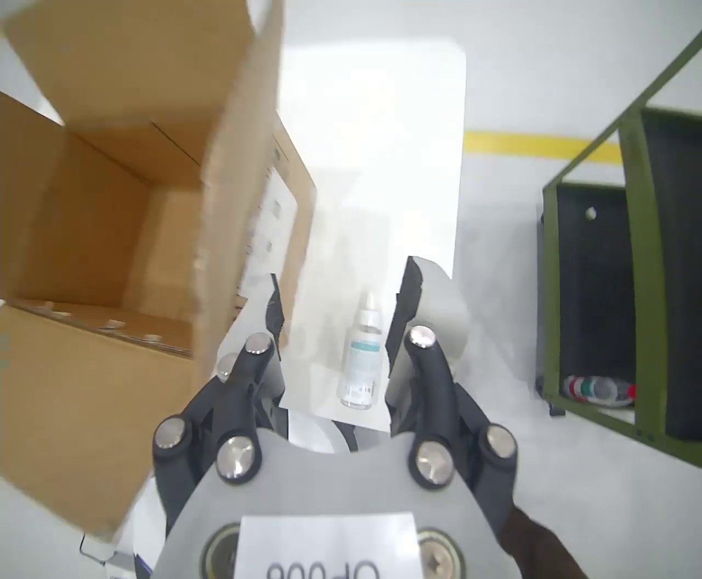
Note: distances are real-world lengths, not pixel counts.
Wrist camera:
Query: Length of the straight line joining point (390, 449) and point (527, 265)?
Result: 106 cm
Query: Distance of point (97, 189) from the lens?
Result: 37 cm
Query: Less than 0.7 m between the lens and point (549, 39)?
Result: no
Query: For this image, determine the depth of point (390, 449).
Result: 6 cm
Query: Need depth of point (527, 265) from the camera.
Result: 89 cm
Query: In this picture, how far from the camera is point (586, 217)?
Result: 76 cm
